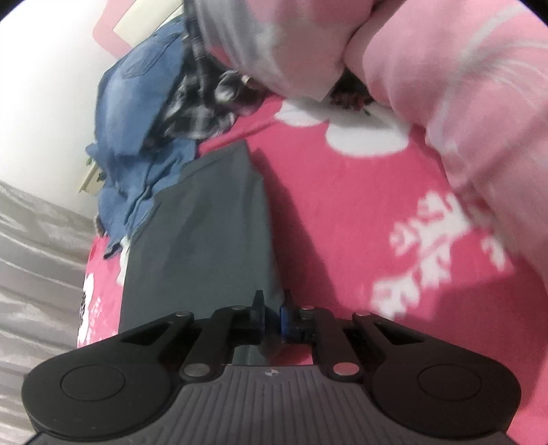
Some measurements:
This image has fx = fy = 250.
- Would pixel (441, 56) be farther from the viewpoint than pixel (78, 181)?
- No
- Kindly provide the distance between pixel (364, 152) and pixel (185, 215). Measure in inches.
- About 7 inches
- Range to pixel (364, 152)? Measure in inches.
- About 8 inches
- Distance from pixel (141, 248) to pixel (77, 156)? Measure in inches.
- About 60 inches
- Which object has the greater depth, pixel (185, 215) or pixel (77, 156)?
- Pixel (77, 156)
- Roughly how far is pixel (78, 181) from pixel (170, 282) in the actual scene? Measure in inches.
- About 64 inches
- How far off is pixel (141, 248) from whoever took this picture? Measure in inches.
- About 10 inches
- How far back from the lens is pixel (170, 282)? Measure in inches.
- About 8 inches
